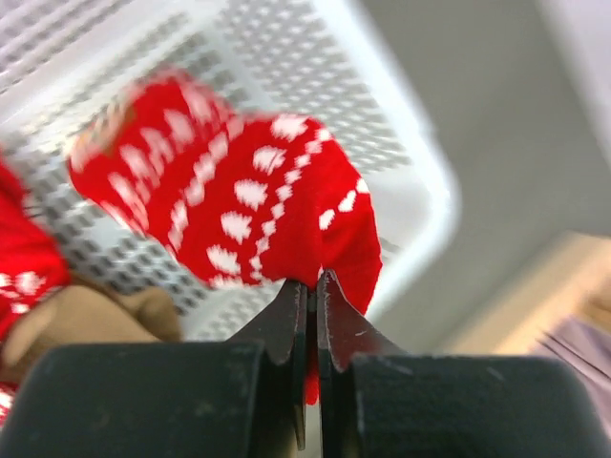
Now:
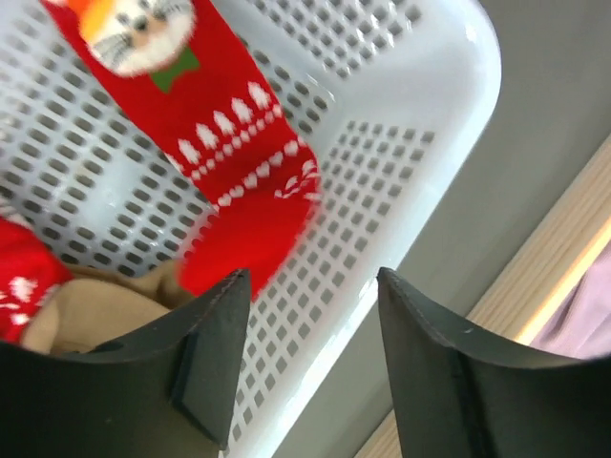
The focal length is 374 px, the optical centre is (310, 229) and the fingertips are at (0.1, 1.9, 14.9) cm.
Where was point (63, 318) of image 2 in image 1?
[54, 315]
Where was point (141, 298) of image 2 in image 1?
[124, 313]
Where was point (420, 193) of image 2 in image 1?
[393, 279]
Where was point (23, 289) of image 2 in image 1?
[29, 282]
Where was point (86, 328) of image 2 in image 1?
[67, 328]
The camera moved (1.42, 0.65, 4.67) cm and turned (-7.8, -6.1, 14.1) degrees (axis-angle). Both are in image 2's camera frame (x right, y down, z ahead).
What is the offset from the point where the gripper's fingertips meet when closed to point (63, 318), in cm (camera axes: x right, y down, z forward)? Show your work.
Match in image 1: (54, 315)
Lens distortion: small
Corrected for the turn = (54, 315) rotated by (7.8, 6.1, -14.1) degrees = (134, 309)
Disparity in x = 134 - 63 = 71 px
Pixels from centre = 134 - 310 = -176 px
Depth = (focal length · move right - pixels from centre · move ahead) / disparity = (374 · 1.42 - (-176) · 4.67) / 71 = (531.08 - (-821.92)) / 71 = 1353 / 71 = 19.1 cm
Right of the camera ≈ -12.8 cm
Down from the camera ≈ 4.6 cm
From the fingertips = (right, down, depth) - fingertips = (-12.8, 4.6, 19.1) - (0.1, 1.9, 14.9) = (-12.9, 2.7, 4.2) cm
Would the fingertips close on that exact spot? no
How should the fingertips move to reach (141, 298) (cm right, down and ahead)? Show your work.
Match in image 1: (124, 313)
Lens distortion: small
Corrected for the turn = (124, 313) rotated by (7.8, 6.1, -14.1) degrees = (193, 294)
Disparity in x = 193 - 141 = 52 px
Pixels from centre = 193 - 310 = -117 px
Depth = (focal length · move right - pixels from centre · move ahead) / disparity = (374 · 1.42 - (-117) · 4.67) / 52 = (531.08 - (-546.39)) / 52 = 1077.47 / 52 = 20.7 cm
Right of the camera = (x - centre x) · depth / focal length = (141 - 310) · 20.7 / 374 = -9.4 cm
Down from the camera = (y - centre y) · depth / focal length = (298 - 229) · 20.7 / 374 = 3.8 cm
From the fingertips = (right, down, depth) - fingertips = (-9.4, 3.8, 20.7) - (0.1, 1.9, 14.9) = (-9.5, 1.9, 5.8) cm
Would the fingertips close on that exact spot? no
